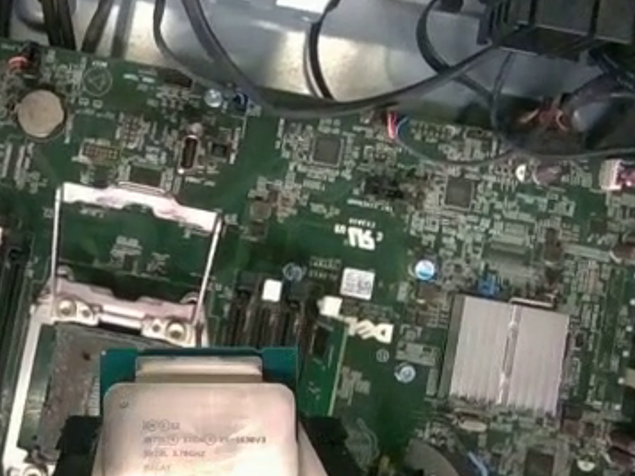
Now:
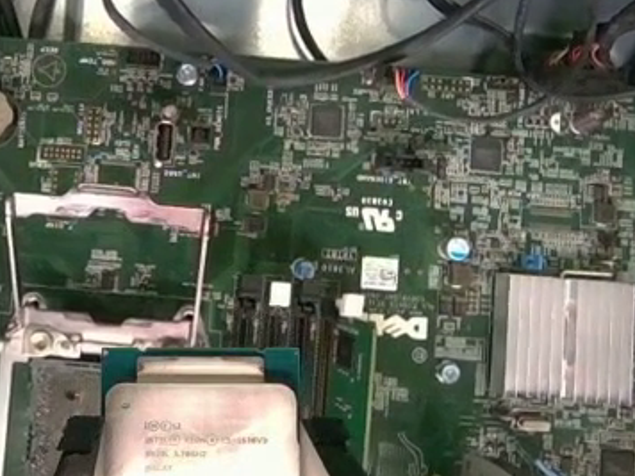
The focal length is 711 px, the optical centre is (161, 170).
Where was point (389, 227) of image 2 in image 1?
[370, 245]
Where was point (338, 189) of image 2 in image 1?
[330, 209]
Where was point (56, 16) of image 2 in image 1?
[106, 35]
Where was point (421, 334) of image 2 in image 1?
[386, 338]
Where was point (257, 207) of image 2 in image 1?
[260, 216]
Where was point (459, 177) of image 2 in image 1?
[433, 209]
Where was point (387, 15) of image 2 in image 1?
[389, 64]
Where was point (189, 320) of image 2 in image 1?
[193, 304]
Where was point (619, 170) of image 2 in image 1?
[570, 218]
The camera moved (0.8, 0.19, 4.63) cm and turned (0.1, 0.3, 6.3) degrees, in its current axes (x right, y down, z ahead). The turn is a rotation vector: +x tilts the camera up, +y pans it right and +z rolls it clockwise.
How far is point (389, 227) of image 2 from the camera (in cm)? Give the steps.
In image 1: (370, 245)
Lens distortion: small
Without the rotation = (370, 245) rotated by (-0.1, -0.3, -6.3) degrees = (373, 223)
Disparity in x = 373 − 389 = -16 px
Pixels from centre = 373 − 161 = 212 px
Depth = (focal length × move right − pixels from centre × move ahead) / disparity = (711 × 0.8 − 212 × 4.63) / (-16) = (568.8 − 981.56) / (-16) = -412.76 / (-16) = 25.8 cm
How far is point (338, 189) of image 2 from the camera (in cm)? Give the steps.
In image 1: (330, 209)
Lens distortion: small
Without the rotation = (330, 209) rotated by (-0.1, -0.3, -6.3) degrees = (329, 192)
Disparity in x = 329 − 338 = -9 px, too small to triangulate
Depth by eye ≈ 25.4 cm
